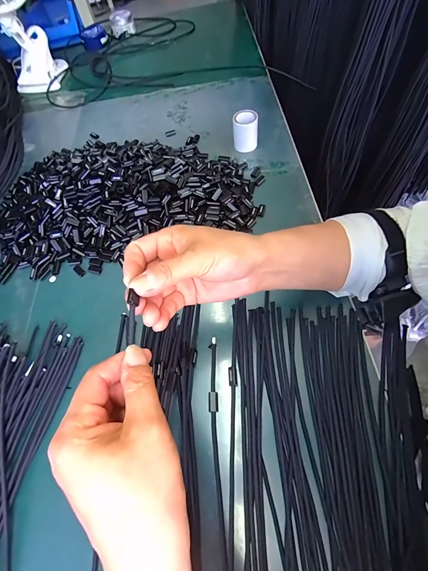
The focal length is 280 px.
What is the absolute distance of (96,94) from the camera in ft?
2.06

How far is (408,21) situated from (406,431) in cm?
63.9

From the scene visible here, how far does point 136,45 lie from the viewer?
2.364ft

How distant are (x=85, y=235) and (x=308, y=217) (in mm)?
329

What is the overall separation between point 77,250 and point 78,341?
5.49 inches

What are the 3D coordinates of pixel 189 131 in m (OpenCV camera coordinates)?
(-0.047, -0.294, 0.530)

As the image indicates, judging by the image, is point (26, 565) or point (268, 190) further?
point (268, 190)

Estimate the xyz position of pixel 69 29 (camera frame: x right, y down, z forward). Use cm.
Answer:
(-37.8, -67.2, 71.6)

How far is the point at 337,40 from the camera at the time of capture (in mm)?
515

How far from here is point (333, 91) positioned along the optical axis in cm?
59.0

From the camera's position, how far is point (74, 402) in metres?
0.17

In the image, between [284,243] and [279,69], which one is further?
[279,69]

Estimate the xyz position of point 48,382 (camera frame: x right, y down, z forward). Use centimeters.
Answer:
(-19.5, 11.3, 33.1)

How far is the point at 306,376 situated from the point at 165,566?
220 millimetres

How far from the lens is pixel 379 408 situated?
0.29 meters

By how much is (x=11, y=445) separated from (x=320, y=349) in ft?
1.13

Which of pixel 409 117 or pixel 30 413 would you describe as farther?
pixel 409 117

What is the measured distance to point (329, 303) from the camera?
340mm

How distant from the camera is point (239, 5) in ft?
2.52

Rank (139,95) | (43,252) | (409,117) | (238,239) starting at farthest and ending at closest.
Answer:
(139,95), (409,117), (43,252), (238,239)

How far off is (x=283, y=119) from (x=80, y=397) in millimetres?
546

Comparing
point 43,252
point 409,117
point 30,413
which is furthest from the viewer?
point 409,117

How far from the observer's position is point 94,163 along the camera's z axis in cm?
43.9
